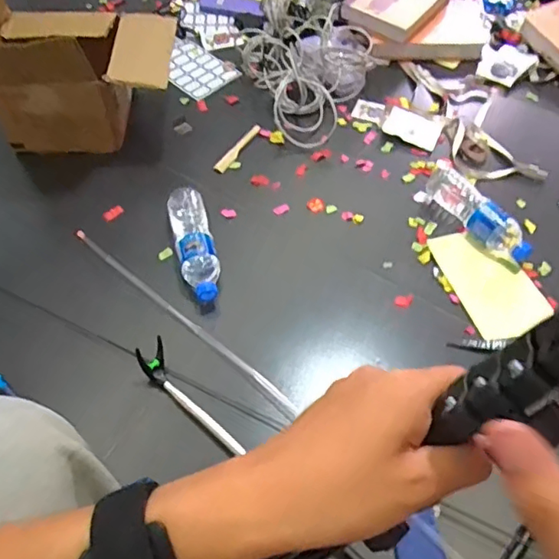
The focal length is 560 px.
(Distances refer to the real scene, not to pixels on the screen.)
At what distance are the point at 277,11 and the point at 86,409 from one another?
3.013ft

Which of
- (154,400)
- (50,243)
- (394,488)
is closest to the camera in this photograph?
(394,488)

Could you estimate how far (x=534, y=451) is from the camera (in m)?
0.189

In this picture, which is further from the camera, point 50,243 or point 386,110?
point 386,110

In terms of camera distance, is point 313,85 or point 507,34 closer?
point 313,85

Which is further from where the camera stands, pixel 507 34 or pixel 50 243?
pixel 507 34

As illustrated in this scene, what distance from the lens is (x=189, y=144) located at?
1.101 m

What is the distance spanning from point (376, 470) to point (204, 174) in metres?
0.868

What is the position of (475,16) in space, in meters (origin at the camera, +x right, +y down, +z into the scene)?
(0.453, -0.609, 1.303)

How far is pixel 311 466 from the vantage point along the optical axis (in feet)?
0.770

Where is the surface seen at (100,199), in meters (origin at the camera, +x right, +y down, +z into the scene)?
(-0.321, -0.144, 1.010)

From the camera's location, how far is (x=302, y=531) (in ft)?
0.747

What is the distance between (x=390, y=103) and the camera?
3.770 ft

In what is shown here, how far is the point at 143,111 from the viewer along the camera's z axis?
1.140 metres

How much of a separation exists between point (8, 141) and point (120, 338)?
46.0cm

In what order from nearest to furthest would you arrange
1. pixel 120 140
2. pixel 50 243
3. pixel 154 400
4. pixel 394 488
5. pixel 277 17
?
pixel 394 488 < pixel 154 400 < pixel 50 243 < pixel 120 140 < pixel 277 17

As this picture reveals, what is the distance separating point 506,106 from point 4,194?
100.4 centimetres

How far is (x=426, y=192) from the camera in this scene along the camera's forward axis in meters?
1.008

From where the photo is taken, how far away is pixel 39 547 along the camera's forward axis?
0.224m

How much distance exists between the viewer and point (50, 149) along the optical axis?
3.431 ft

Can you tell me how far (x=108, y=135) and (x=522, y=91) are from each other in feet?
2.813

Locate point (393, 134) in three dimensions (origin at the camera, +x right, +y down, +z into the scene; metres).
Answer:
(0.224, -0.285, 1.107)

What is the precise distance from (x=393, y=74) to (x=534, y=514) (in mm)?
1151
